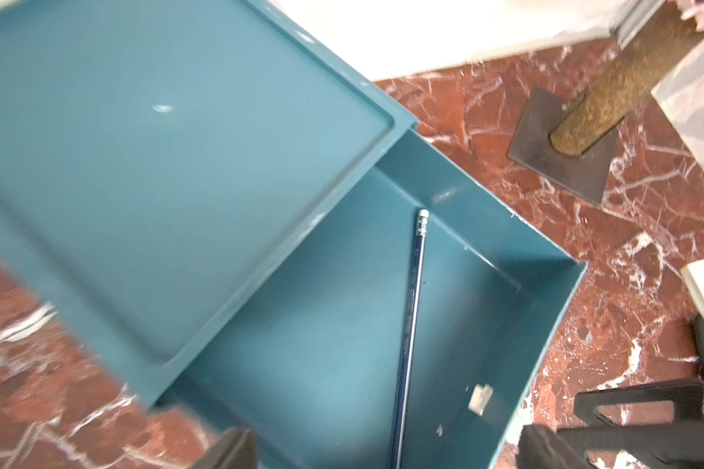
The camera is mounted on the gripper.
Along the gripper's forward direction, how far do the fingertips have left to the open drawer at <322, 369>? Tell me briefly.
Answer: Approx. 10.0 cm.
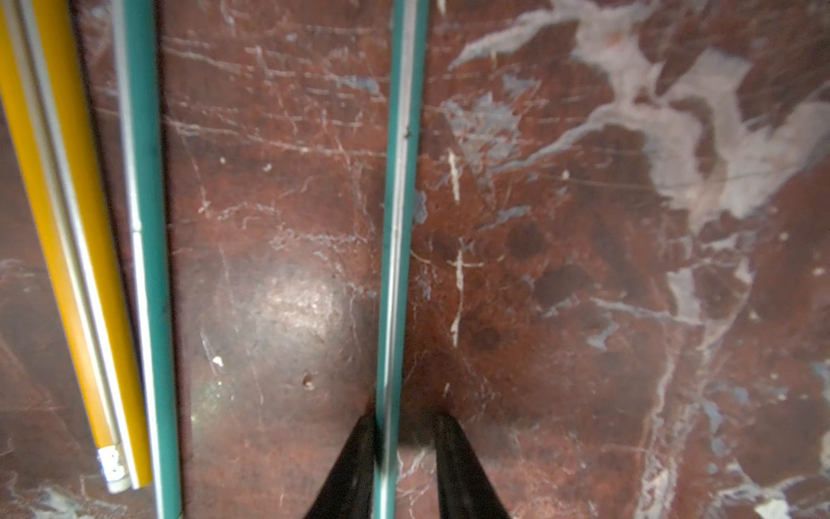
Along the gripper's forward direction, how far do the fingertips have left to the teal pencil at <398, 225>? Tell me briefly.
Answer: Approx. 1.0 cm.
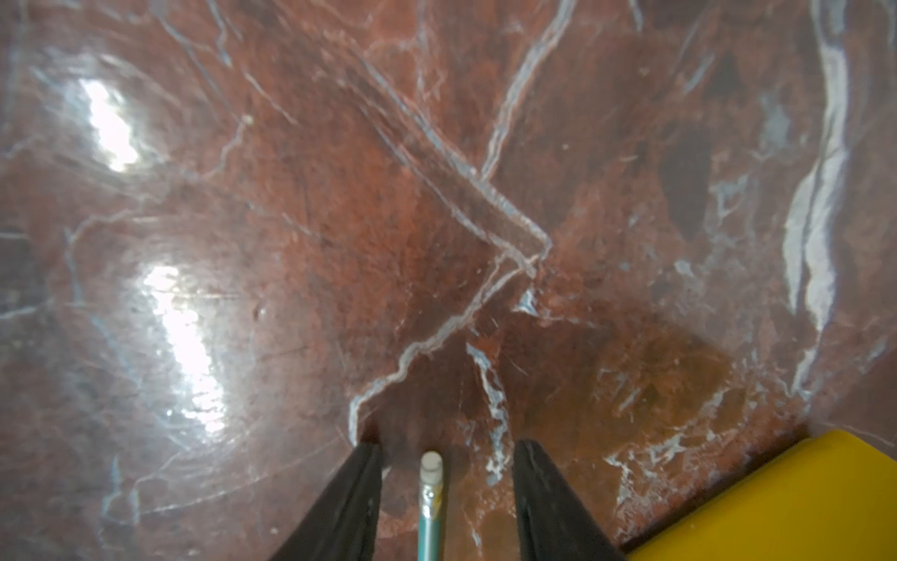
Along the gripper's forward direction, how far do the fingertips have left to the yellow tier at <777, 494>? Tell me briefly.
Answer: Approx. 0.9 cm.
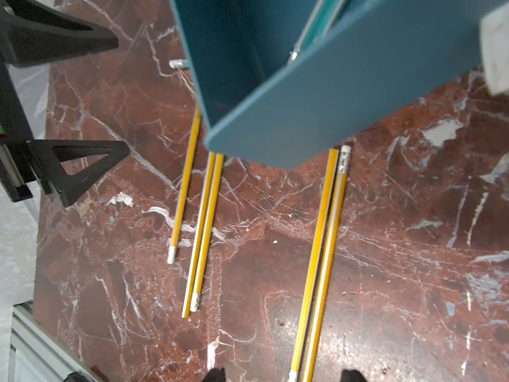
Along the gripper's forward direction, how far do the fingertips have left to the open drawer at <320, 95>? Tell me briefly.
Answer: Approx. 3.0 cm.
